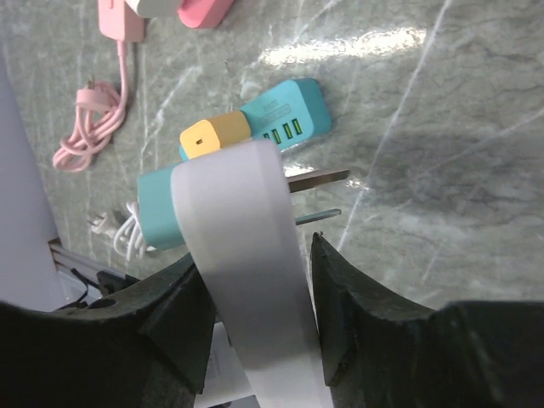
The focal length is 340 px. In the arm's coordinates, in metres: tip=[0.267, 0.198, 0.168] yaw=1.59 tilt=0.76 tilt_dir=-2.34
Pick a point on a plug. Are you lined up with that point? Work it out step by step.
Plug: pixel (210, 135)
Spot straight below the gripper: (382, 166)
Gap right in the image ~ -0.113 m
Gap up in the image ~ 0.026 m
Image right, in the arm's axes = (cos(yaw), sin(yaw)) = (cos(1.59), sin(1.59)) = (-0.019, 1.000)
Image up, in the arm's axes = (-sin(yaw), cos(yaw)) = (-1.000, -0.019)
Move = gap right * image right + gap up * image up = -0.113 * (-0.019, 1.000) + 0.026 * (-1.000, -0.019) = (-0.024, -0.113) m
New position = tip + move = (0.267, 0.198) + (-0.024, -0.113) = (0.243, 0.085) m
Length of the move = sqrt((-0.024)**2 + (-0.113)**2) = 0.116 m
Lined up (within 0.02 m)? 0.116 >= 0.02, so no
